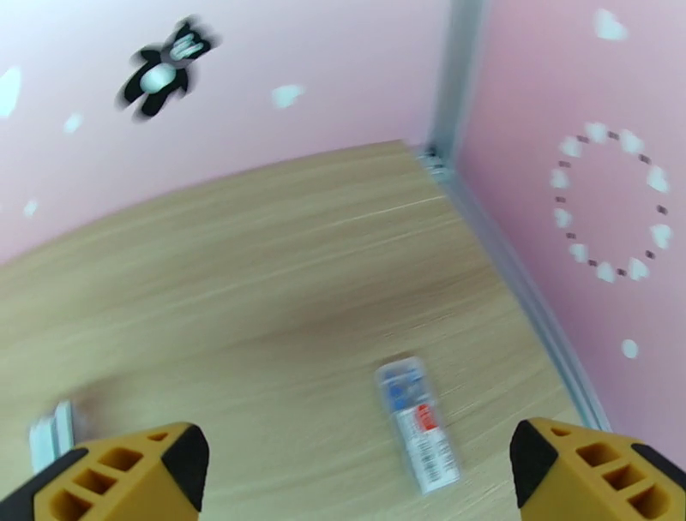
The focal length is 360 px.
the point at (121,316) range from camera = 13.7 inches
estimated depth of the point at (378,164) = 20.0 inches
depth to the point at (442,442) = 10.6 inches
proximity winner the point at (262,184) vs the point at (266,361) = the point at (266,361)
nearer the camera, the point at (357,214) or the point at (604,227) = the point at (604,227)
direct distance the point at (266,361)–the point at (604,227) = 14.8 inches
